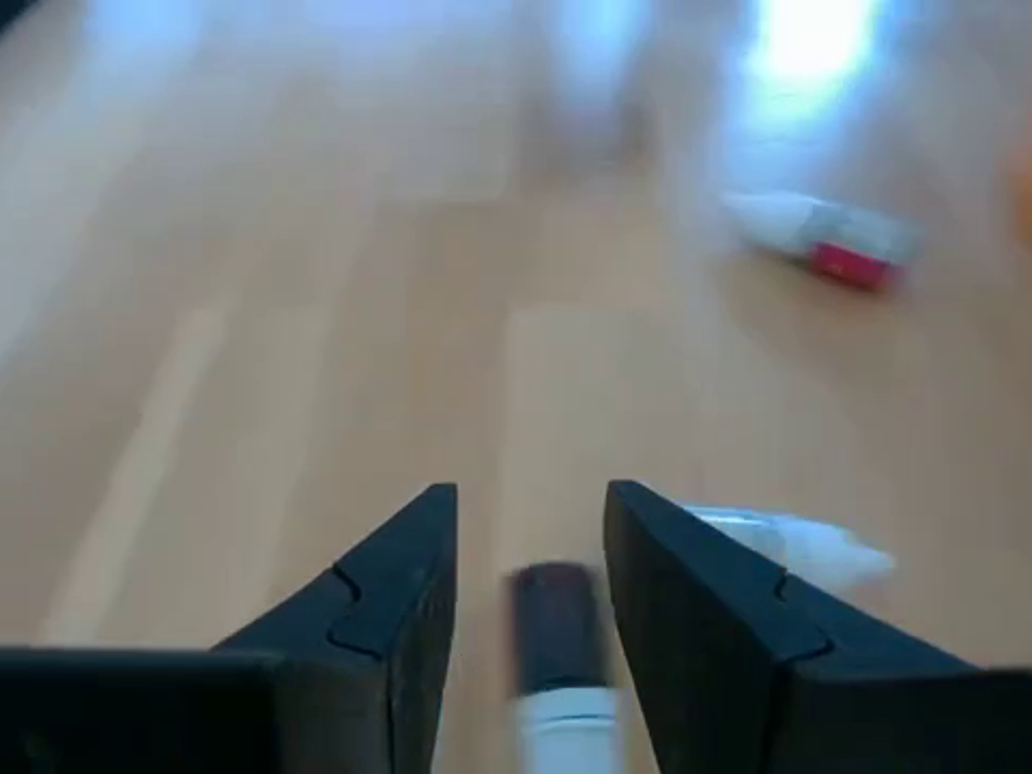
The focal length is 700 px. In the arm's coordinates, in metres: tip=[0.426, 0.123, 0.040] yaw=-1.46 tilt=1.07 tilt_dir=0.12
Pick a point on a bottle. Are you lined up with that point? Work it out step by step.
Bottle: at (555, 648)
Spot straight below the gripper: (507, 602)
Offset right in the picture ≈ 0.008 m
Offset up in the picture ≈ -0.011 m
Picture right, in the arm's axes = (cos(yaw), sin(yaw)) = (cos(-1.46), sin(-1.46)) = (0.111, -0.994)
Picture up, in the arm's axes = (-sin(yaw), cos(yaw)) = (0.994, 0.111)
Move = offset right × picture right + offset up × picture up = 0.008 × (0.111, -0.994) + (-0.011) × (0.994, 0.111) = (-0.010, -0.009) m
New position = tip + move = (0.426, 0.123) + (-0.010, -0.009) = (0.416, 0.114) m
Distance to move = √((-0.010)² + (-0.009)²) = 0.013 m
Lined up (within 0.02 m)? 0.013 < 0.02, so yes
